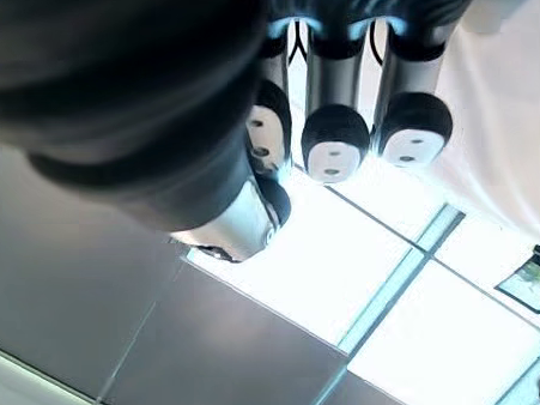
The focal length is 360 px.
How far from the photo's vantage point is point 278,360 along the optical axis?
2.057 m

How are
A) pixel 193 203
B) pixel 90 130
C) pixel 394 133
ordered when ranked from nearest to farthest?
1. pixel 90 130
2. pixel 193 203
3. pixel 394 133

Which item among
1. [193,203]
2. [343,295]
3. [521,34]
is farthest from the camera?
[343,295]

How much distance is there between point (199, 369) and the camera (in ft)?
6.890

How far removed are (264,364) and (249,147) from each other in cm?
218.2

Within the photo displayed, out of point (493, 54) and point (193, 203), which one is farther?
point (493, 54)

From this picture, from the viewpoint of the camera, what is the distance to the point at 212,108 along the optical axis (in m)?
0.063

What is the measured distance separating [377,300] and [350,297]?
15.8cm

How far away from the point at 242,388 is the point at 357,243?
43.13 inches

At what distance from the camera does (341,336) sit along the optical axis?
2038mm

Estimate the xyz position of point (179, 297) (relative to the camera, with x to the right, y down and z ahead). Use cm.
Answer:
(-50.0, 53.0, 202.7)

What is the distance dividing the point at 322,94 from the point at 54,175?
76 mm

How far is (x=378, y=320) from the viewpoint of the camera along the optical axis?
78.97 inches

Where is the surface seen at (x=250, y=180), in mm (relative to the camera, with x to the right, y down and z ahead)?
(-5, -6, 92)

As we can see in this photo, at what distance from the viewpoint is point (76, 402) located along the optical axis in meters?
2.177

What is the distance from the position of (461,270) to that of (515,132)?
2.031m

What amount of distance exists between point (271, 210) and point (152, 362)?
2299mm

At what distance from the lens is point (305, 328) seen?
203.8 cm

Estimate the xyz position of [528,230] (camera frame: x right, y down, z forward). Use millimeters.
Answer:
(171, 18, 225)

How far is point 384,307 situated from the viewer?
1987mm

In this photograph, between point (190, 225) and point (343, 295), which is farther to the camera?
point (343, 295)

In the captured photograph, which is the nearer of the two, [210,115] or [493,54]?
[210,115]

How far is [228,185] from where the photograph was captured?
0.257 feet
